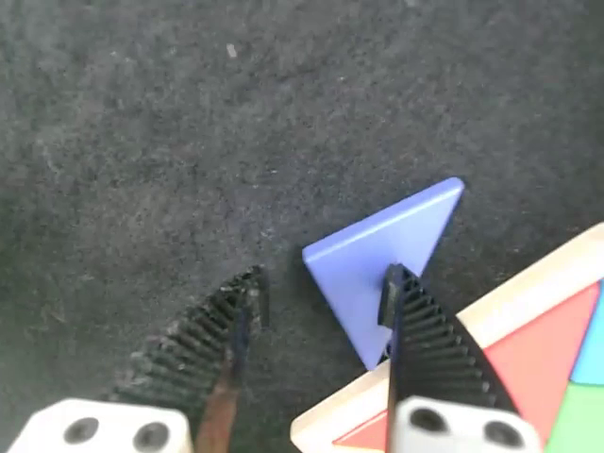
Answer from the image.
Operator: Can you tell how far the wooden tray at (547,288) is from the camera? (Unit: centimeters) Format: JSON
Robot: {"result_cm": 12}
Operator: Can you tell how far point (157,59) is from the camera? (Unit: centimeters) Format: JSON
Robot: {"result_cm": 11}
Operator: Can you tell how far the blue triangle at (378,251) is from the camera? (Unit: centimeters) Format: JSON
Robot: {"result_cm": 12}
